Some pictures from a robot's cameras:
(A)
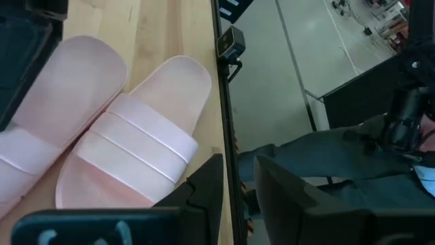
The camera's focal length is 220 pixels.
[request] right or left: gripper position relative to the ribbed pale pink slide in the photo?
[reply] Right.
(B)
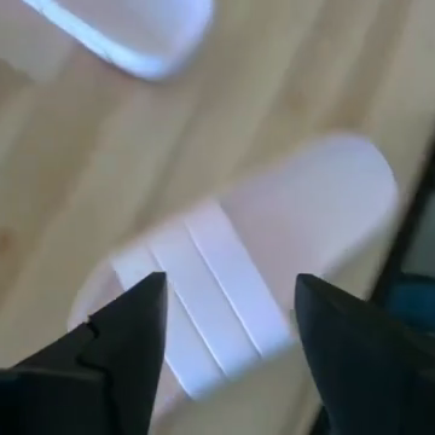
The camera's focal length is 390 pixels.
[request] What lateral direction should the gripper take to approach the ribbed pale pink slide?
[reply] Right.
